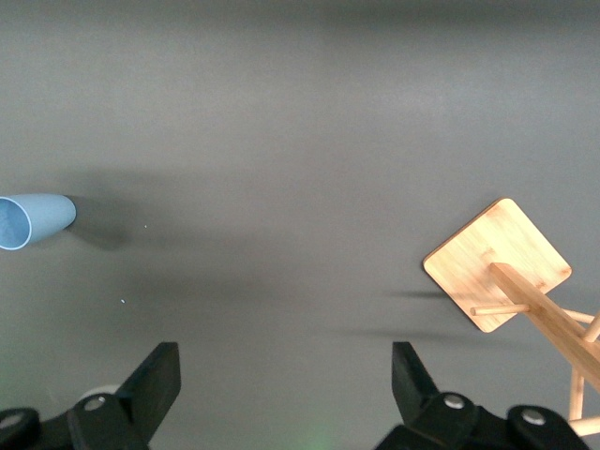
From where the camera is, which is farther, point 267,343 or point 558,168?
point 267,343

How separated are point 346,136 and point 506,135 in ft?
0.74

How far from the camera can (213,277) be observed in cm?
61.1

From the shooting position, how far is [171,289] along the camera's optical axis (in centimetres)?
62.5

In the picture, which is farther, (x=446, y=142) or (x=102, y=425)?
(x=446, y=142)

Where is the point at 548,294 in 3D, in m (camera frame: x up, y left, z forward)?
(-0.106, -0.380, 0.555)

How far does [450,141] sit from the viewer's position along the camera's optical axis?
517 millimetres

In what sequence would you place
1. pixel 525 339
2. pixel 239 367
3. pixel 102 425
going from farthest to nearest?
pixel 239 367, pixel 525 339, pixel 102 425

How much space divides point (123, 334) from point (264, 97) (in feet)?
1.61

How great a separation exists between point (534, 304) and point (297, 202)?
0.34 m

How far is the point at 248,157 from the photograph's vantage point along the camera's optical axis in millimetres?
555

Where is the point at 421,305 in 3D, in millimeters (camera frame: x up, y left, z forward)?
(-127, -191, 582)

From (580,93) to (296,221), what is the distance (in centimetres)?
43.0

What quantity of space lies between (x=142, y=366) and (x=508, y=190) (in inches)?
21.39

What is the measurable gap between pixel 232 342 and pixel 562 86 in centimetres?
63.5

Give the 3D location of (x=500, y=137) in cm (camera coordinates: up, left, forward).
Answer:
(12.6, -27.9, 50.9)

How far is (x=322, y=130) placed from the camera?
1.750 feet

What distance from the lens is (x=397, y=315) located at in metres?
0.59

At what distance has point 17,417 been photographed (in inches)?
3.87

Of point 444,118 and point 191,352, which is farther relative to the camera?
point 191,352

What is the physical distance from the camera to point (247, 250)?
592 mm

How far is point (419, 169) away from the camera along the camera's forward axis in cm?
53.1

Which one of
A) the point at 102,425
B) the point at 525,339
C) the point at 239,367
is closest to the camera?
the point at 102,425
